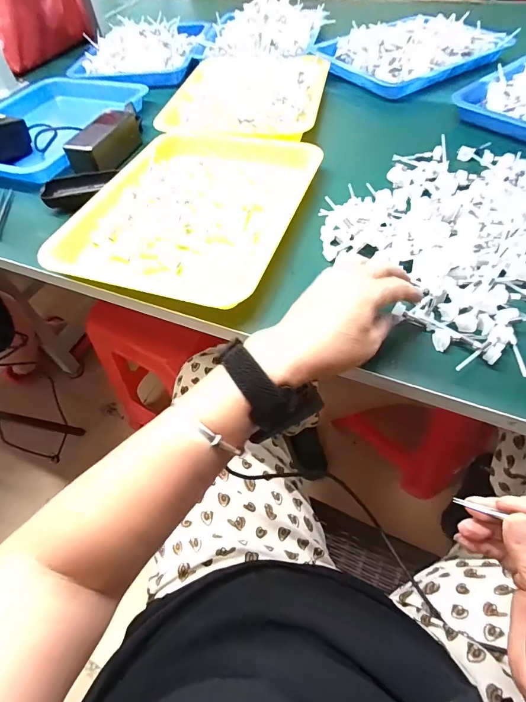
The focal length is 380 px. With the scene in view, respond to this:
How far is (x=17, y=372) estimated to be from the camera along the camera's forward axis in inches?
47.92

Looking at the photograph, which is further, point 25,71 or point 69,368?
point 69,368

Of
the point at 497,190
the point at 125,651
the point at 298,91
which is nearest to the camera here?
the point at 125,651

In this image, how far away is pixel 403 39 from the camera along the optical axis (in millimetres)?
698

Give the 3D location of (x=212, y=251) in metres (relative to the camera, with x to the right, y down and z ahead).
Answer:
(-0.061, -0.119, 0.450)

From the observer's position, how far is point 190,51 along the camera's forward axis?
82.7cm

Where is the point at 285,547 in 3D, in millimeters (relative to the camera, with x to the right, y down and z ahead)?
(28, 239, 456)

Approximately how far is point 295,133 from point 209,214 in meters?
0.232

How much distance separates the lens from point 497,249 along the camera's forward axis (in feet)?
1.254

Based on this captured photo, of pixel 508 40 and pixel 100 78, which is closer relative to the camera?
pixel 508 40

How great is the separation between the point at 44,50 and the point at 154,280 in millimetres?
904

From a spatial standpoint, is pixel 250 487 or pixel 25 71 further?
pixel 25 71

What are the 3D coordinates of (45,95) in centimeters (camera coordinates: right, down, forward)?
(-46.2, -54.4, 80.0)

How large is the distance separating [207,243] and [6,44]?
33.37 inches

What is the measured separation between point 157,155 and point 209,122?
0.392ft

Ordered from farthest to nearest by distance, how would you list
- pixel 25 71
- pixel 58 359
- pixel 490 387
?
pixel 58 359, pixel 25 71, pixel 490 387

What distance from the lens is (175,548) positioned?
0.445 m

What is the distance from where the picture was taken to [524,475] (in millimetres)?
507

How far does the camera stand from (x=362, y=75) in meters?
0.707

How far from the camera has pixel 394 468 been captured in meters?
0.969

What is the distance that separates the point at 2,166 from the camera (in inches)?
24.31

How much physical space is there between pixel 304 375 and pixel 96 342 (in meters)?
0.674

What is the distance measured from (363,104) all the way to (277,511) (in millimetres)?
656
